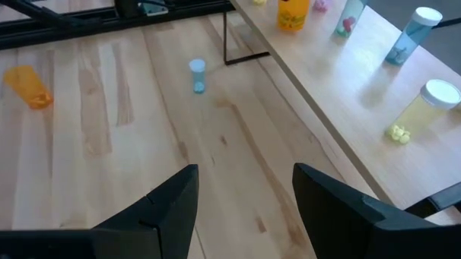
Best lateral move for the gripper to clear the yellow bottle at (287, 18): left.
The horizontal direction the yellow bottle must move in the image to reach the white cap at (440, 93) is right.
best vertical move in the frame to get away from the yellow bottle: down
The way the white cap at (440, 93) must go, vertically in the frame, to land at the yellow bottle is up.
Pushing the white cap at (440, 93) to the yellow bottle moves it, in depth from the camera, farther
